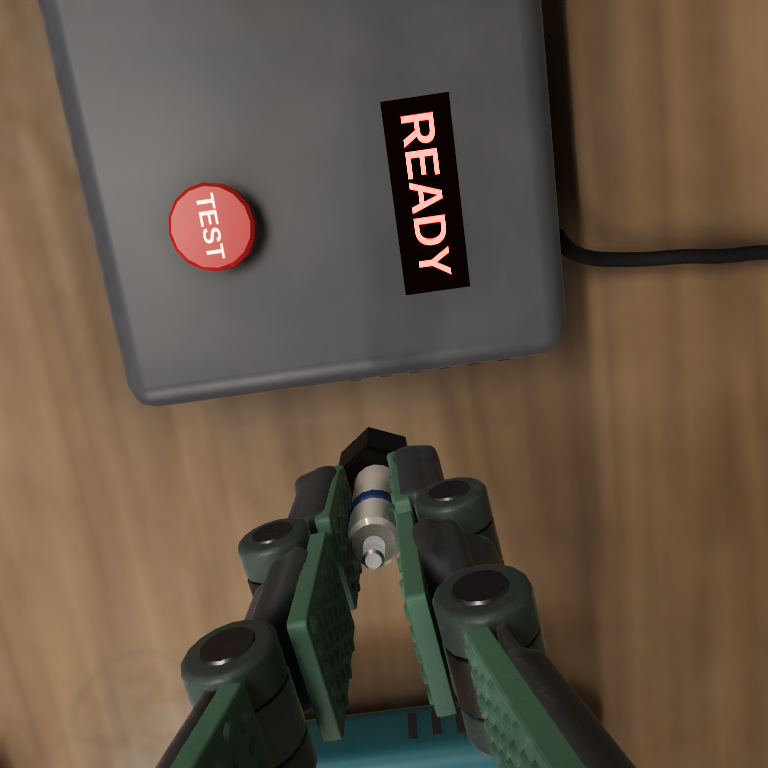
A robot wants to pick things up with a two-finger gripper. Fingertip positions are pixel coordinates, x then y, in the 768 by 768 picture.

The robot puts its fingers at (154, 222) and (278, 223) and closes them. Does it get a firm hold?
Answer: Yes

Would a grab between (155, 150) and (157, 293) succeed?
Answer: No

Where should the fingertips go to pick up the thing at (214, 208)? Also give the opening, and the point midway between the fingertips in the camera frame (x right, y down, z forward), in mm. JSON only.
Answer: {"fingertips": [[210, 149], [222, 301]], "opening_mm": 49, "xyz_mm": [-55, -52, 224]}

